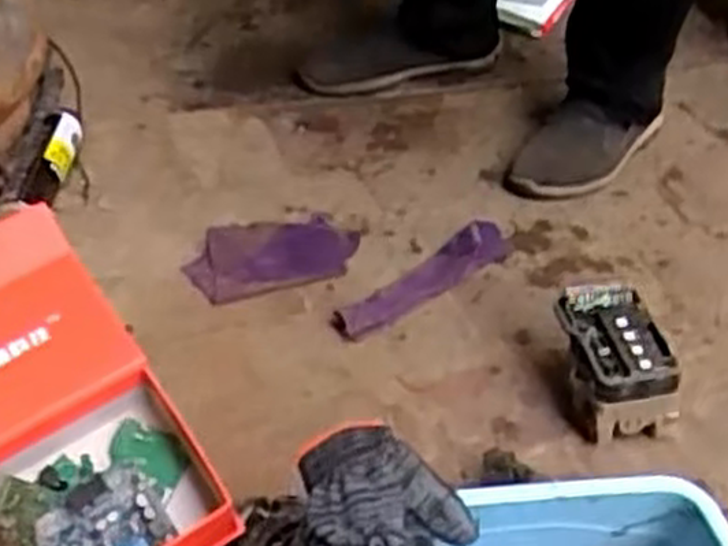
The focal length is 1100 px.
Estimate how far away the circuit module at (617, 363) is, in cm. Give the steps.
Endpoints: (606, 282), (606, 443)
Physical span ≈ 15.0 cm
Apparent span = 443 − 282 = 161 px
Distance = focal length × physical span / apparent span = 1100 × 15.0 / 161 = 102.5 cm
